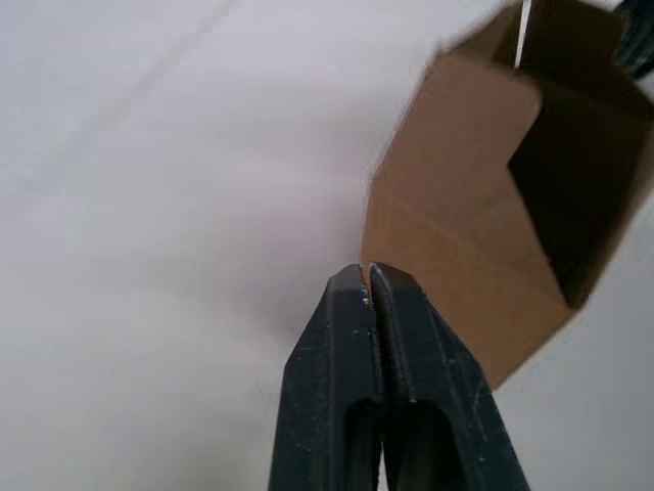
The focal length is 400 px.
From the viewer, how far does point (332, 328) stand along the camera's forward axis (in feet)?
0.217

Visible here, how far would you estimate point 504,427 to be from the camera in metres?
0.056

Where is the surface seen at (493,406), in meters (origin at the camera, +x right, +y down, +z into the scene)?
(0.024, 0.024, 0.058)

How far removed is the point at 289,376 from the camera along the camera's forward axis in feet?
0.204

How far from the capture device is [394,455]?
0.062m

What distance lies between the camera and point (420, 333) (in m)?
0.065

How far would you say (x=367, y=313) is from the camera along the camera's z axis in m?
0.070

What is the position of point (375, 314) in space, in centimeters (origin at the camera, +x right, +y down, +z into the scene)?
(0.8, 1.2, 7.0)

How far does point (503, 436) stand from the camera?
0.181 feet

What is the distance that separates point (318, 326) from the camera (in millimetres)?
70

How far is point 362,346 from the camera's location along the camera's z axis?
0.063 meters
